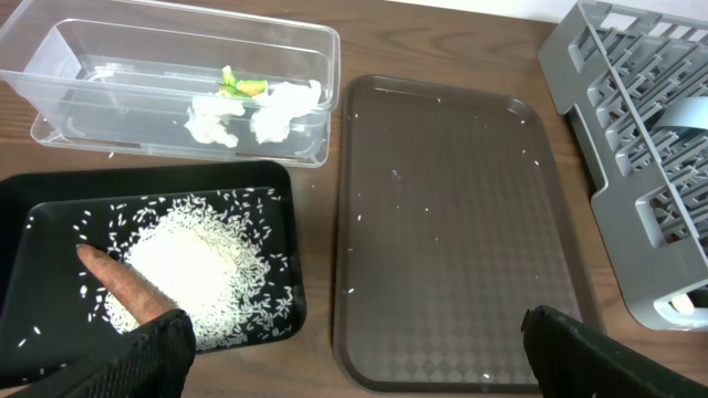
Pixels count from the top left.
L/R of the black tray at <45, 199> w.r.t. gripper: left
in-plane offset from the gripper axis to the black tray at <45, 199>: left 12.3 inches, down 3.4 inches
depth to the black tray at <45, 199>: 14.1 inches
